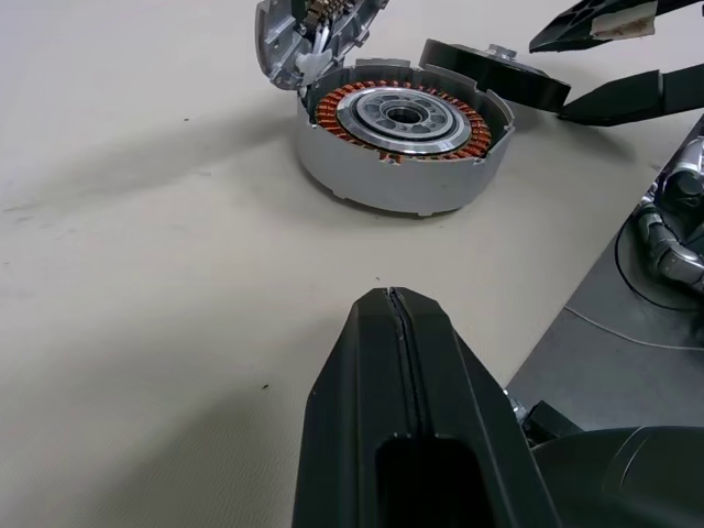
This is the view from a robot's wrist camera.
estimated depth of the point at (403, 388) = 63 millimeters
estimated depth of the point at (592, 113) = 238 millimeters
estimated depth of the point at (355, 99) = 196 millimeters
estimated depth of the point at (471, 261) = 162 millimeters
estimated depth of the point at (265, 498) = 100 millimeters
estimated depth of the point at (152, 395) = 115 millimeters
